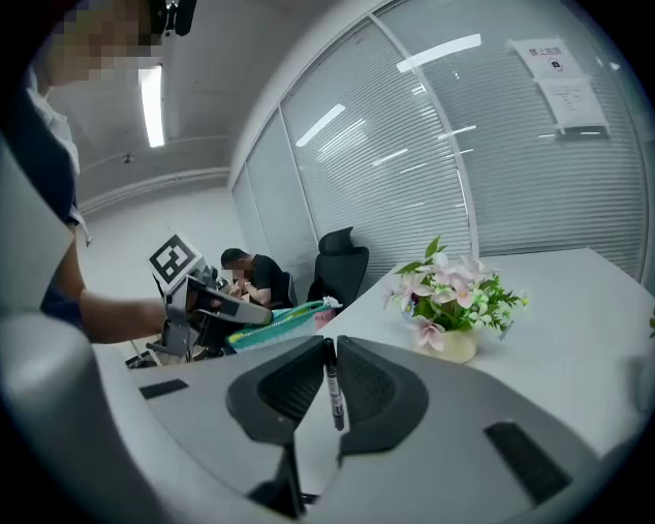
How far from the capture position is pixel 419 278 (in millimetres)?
239

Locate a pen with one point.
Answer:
(333,396)

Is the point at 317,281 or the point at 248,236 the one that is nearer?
the point at 317,281

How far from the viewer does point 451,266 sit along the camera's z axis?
0.645 ft

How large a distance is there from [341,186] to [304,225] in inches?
21.61

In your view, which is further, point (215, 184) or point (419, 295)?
point (215, 184)

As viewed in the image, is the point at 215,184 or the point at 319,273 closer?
the point at 319,273

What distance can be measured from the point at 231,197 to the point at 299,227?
2328 mm

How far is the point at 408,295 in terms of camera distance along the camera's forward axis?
0.245 m

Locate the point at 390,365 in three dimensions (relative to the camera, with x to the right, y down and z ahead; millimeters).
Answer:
(29, 49, 63)

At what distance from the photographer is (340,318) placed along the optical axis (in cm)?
49.6

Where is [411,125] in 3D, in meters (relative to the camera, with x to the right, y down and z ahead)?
(0.423, -0.688, 0.577)

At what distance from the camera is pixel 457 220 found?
602 mm

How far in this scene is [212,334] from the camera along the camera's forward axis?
0.642 feet

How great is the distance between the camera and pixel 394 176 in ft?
2.453

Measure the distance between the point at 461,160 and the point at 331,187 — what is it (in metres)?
0.813

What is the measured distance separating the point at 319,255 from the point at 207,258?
98.58 inches

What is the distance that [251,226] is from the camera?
2388mm
